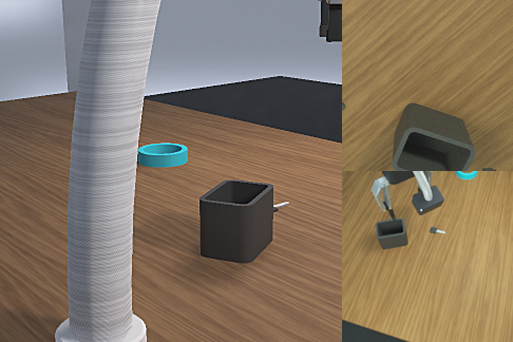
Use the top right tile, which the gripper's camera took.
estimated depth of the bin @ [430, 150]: 45 centimeters
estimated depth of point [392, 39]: 39 centimeters
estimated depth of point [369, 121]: 44 centimeters
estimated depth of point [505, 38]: 40 centimeters
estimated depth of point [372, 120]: 44 centimeters
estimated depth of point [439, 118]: 41 centimeters
